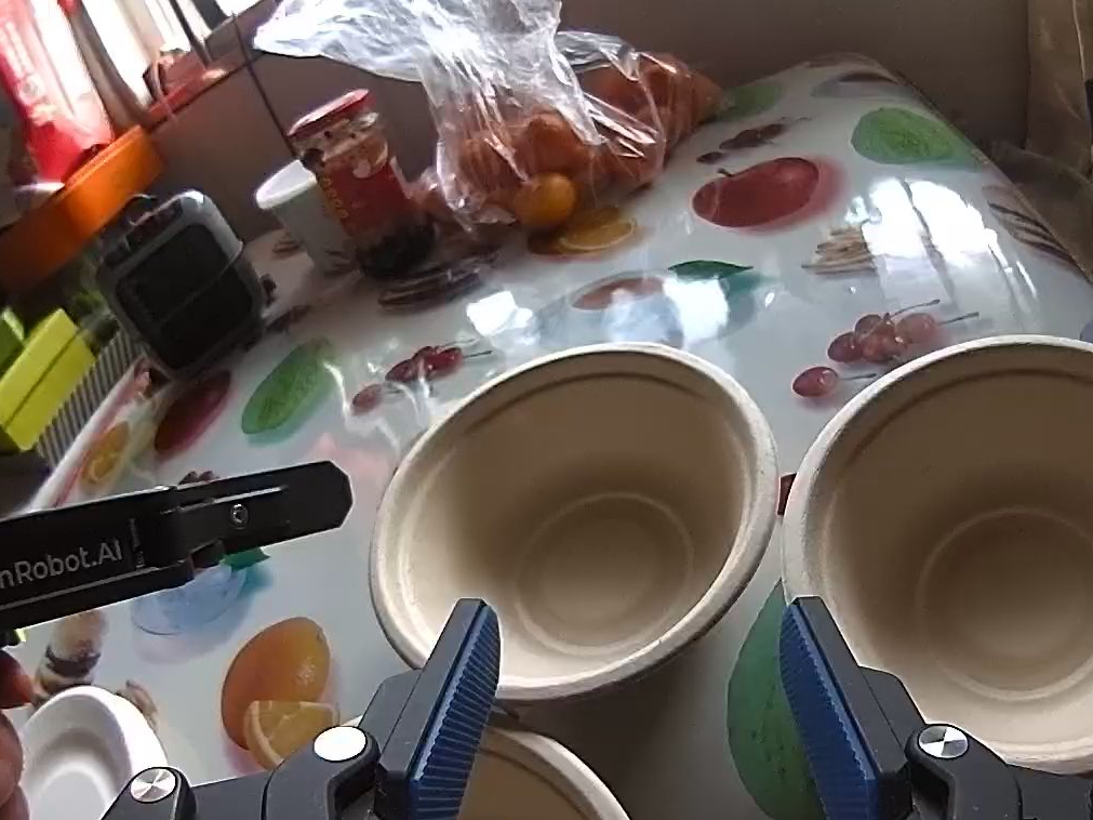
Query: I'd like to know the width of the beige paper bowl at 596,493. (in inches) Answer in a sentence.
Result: The estimated width of the beige paper bowl at 596,493 is 5.0 inches.
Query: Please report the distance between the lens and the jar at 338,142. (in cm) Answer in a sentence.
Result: Looking through the camera, the jar at 338,142 is about 38.8 centimeters away.
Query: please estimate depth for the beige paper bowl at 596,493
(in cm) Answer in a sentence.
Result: The camera sees the beige paper bowl at 596,493 at a depth of 24.9 centimeters.
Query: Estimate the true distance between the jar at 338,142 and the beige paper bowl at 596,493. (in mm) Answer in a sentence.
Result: A string stretched from the jar at 338,142 to the beige paper bowl at 596,493 would measure 321 millimeters.
